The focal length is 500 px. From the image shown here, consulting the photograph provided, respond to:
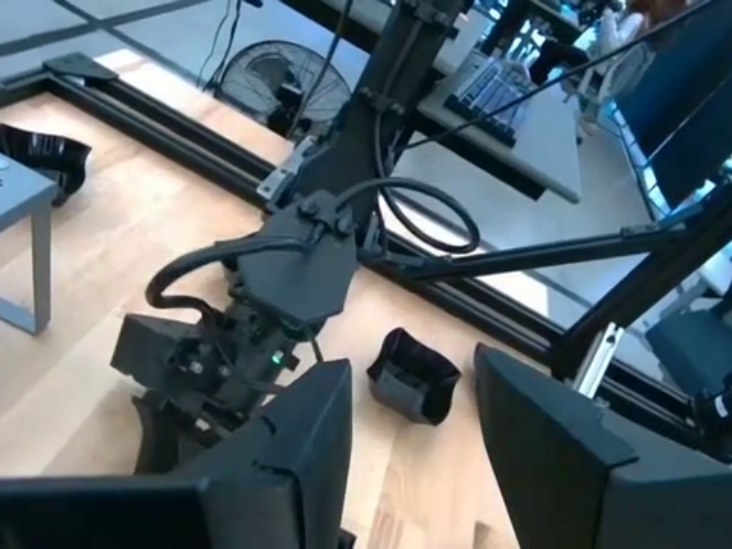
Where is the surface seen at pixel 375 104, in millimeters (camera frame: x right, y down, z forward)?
(7, -117, 341)

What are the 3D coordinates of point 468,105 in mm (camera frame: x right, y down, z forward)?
(200, -327, 961)

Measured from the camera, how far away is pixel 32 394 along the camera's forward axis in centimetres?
35.7

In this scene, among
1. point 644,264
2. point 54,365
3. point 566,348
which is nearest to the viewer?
point 54,365

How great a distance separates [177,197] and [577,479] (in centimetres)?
56.9

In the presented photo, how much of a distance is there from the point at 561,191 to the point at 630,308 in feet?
1.444

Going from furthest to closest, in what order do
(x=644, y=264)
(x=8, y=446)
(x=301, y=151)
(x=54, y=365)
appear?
1. (x=301, y=151)
2. (x=644, y=264)
3. (x=54, y=365)
4. (x=8, y=446)

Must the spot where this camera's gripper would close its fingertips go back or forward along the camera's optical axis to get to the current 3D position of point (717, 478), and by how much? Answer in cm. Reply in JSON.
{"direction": "back", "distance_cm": 6.8}

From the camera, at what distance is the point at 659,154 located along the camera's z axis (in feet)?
13.899

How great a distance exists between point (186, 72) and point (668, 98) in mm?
4053

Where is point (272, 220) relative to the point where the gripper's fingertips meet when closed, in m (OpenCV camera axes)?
(-0.063, -0.051, 0.170)

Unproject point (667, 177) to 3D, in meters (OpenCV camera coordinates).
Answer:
(2.499, -0.803, 4.085)

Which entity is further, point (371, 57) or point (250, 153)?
point (250, 153)

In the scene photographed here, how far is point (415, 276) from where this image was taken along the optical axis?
2.049 ft

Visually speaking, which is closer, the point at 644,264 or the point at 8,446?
the point at 8,446

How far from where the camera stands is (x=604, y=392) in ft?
2.125

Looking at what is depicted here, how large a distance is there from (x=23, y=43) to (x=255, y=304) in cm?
242.3

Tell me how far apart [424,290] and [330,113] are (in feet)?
4.479

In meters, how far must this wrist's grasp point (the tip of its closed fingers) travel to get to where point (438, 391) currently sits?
0.391

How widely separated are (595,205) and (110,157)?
11.884ft

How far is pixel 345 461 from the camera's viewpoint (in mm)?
92

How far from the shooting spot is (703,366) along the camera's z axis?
5.238 feet

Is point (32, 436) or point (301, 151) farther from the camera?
point (301, 151)

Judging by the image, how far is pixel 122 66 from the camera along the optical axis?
69.1 centimetres

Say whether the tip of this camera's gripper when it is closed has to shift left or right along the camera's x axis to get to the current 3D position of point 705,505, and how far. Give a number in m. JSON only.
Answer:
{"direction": "right", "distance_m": 0.020}

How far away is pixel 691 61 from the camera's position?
417.1cm

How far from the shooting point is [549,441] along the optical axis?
7.1 cm
